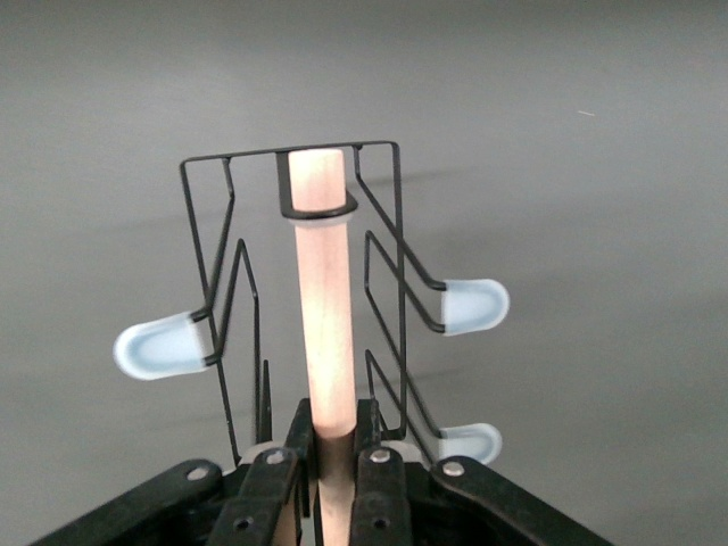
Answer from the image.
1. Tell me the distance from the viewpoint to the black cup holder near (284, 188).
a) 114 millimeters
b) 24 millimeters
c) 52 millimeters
a)
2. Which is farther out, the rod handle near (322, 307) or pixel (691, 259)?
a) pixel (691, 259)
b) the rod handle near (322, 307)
a)
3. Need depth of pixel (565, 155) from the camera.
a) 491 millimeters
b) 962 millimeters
a)
